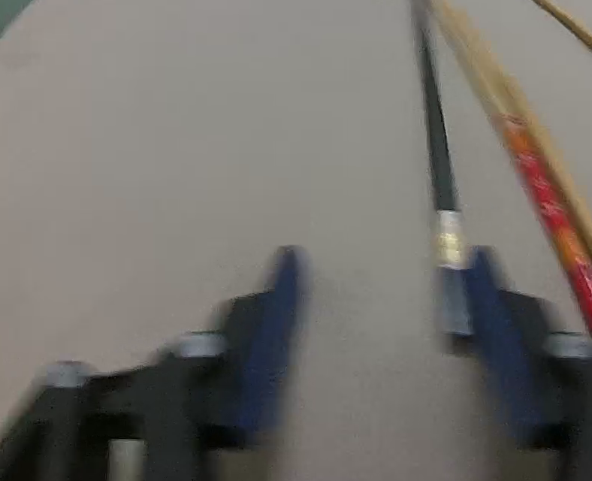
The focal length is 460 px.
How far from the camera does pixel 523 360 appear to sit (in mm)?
75

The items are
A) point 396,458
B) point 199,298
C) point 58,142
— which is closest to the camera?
point 396,458

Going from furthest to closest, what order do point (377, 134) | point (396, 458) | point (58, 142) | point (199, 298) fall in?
point (58, 142)
point (377, 134)
point (199, 298)
point (396, 458)

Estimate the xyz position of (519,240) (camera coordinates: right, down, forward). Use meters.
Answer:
(0.067, 0.002, 0.129)

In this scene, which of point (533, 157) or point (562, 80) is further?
point (562, 80)

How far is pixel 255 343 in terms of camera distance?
91 millimetres

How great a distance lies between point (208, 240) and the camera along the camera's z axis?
0.476 ft

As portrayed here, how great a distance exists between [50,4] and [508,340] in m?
0.372

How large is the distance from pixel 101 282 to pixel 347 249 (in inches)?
3.12

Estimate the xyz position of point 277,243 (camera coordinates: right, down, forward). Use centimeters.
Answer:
(-0.6, 0.1, 14.1)

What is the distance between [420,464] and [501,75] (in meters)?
0.158

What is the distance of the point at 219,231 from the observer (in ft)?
0.483

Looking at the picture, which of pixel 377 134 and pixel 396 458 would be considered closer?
pixel 396 458

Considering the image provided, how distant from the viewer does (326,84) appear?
0.186 m

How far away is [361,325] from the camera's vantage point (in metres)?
0.123

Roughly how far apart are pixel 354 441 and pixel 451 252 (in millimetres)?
61

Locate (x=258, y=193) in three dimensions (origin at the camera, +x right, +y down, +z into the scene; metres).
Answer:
(-0.013, -0.015, 0.154)

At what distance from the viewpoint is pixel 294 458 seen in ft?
0.341

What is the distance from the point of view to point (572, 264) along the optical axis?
0.117m

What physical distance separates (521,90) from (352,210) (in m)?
0.095

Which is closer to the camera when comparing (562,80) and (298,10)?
(562,80)

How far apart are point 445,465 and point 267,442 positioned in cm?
4.3

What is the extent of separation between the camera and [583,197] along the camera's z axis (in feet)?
0.440
